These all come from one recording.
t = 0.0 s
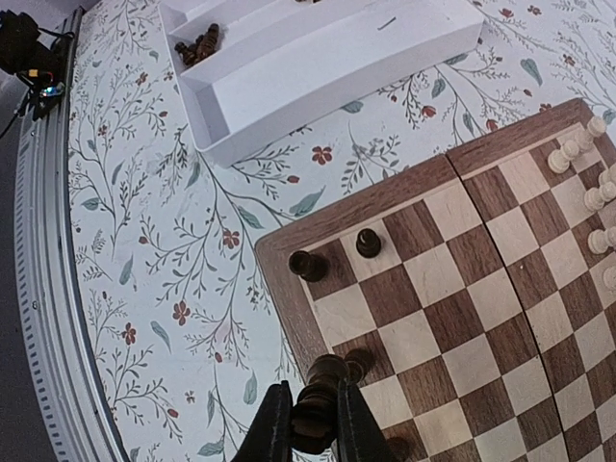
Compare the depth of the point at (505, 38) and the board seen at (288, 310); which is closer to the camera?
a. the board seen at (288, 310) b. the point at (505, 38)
a

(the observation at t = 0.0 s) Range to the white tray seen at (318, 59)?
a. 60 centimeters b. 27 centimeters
b

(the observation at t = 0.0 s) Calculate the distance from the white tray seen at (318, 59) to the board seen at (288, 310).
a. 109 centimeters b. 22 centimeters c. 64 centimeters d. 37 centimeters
b

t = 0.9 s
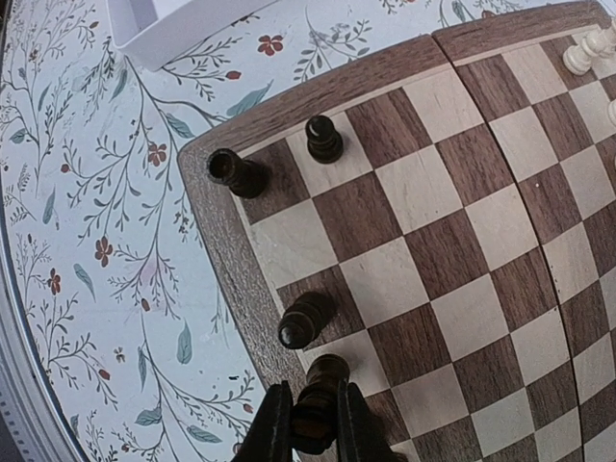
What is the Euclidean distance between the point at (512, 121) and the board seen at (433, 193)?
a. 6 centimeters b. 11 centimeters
a

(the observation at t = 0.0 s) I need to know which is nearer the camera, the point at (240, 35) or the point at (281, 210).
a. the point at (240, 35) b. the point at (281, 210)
b

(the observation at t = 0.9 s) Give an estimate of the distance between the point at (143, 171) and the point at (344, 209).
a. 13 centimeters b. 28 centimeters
a

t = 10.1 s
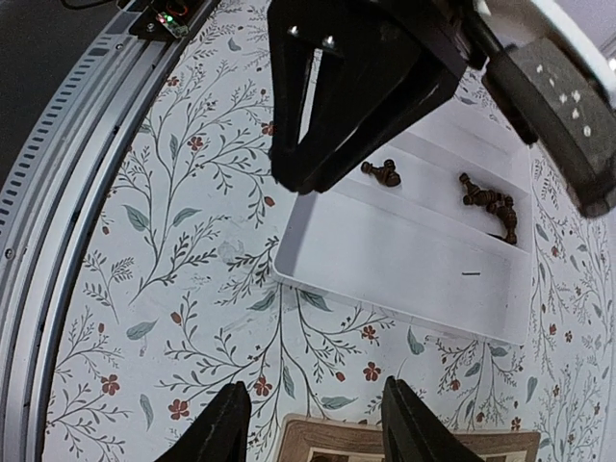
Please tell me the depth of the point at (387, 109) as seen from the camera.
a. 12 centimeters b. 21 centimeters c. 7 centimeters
a

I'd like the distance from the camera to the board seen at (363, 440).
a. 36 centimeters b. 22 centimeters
b

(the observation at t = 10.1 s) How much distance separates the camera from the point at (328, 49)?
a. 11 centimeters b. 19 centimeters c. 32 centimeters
a

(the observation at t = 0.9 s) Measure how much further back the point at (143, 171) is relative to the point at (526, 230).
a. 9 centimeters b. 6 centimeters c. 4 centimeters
b

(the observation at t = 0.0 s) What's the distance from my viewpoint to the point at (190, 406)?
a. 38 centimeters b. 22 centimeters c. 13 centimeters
b

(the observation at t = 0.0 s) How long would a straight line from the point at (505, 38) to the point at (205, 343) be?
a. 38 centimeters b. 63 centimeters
a

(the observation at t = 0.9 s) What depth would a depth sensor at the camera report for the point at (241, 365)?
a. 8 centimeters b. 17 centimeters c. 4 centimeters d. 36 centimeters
b

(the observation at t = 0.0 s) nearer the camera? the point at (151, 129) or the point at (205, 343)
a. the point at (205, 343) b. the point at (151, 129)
a

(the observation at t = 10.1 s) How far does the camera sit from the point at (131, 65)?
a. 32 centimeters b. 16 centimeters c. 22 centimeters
a

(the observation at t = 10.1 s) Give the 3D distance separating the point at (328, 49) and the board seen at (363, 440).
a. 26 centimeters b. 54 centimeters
a

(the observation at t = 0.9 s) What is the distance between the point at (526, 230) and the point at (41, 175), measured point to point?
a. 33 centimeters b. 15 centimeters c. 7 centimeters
a

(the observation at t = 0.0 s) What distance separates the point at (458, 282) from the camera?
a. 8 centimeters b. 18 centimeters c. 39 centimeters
b

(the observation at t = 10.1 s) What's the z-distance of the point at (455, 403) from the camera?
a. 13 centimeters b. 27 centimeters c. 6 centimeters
b

